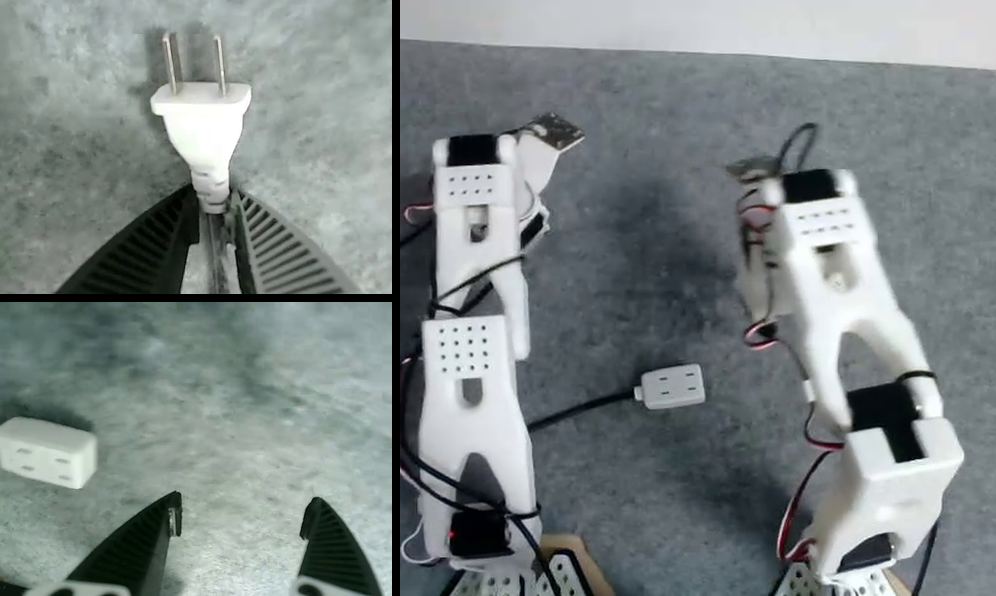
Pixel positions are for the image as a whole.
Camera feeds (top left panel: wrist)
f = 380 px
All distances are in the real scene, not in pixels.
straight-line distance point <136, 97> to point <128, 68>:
1 cm.
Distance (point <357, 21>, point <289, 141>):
4 cm.
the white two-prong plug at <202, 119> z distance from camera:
11 cm.
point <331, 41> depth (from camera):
10 cm.
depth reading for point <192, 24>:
11 cm.
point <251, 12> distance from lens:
10 cm.
